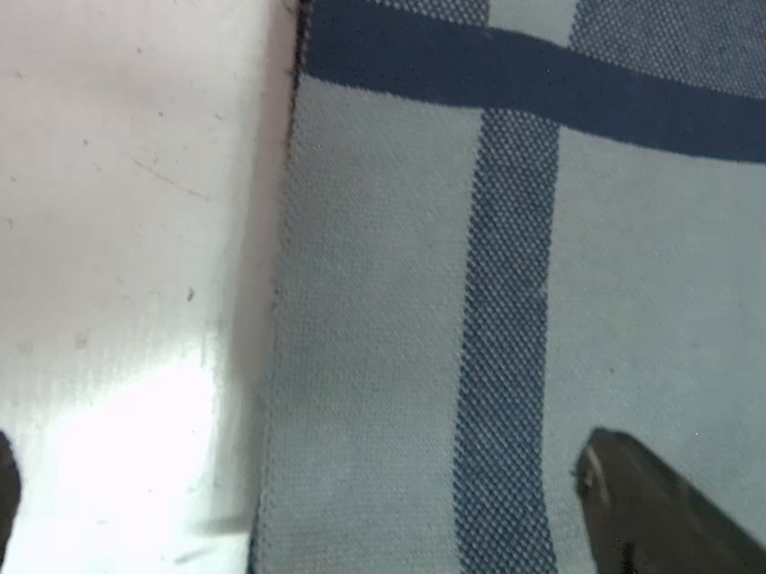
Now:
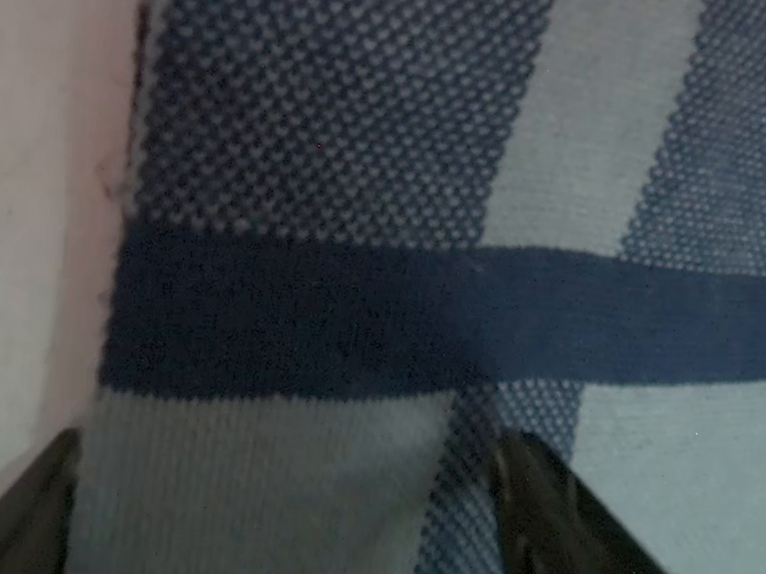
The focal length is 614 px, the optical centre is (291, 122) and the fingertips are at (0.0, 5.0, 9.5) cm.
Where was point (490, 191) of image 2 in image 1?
out of view
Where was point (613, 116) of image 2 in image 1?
out of view
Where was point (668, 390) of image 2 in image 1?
[616, 143]
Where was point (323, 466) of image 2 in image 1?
[414, 139]
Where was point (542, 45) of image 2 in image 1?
out of view
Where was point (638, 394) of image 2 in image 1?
[596, 141]
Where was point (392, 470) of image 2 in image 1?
[451, 151]
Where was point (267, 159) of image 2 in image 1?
out of view
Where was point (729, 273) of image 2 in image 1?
[644, 72]
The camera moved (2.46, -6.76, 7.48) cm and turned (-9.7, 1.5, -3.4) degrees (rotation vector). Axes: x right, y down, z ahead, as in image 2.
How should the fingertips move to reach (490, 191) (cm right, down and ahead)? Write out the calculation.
Match in image 1: out of view, so can't triangulate
Depth ≈ 9.2 cm
Right of the camera = (x - centre x) × depth / focal length = (490 - 291) × 9.2 / 614 = 3.0 cm
Down from the camera = (y - centre y) × depth / focal length = (191 - 122) × 9.2 / 614 = 1.0 cm
From the fingertips = (right, down, depth) - fingertips = (3.0, 1.0, 9.2) - (0.0, 5.0, 9.5) = (3.0, -4.0, -0.3) cm
Would closing now pinch that exact spot? no
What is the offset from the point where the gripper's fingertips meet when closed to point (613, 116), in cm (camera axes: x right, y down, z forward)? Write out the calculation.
Match in image 1: out of view, so can't triangulate
Depth ≈ 9.6 cm
Right of the camera = (x - centre x) × depth / focal length = (613 - 291) × 9.6 / 614 = 5.0 cm
Down from the camera = (y - centre y) × depth / focal length = (116 - 122) × 9.6 / 614 = -0.1 cm
From the fingertips = (right, down, depth) - fingertips = (5.0, -0.1, 9.6) - (0.0, 5.0, 9.5) = (5.0, -5.1, 0.1) cm
Would closing now pinch that exact spot? no
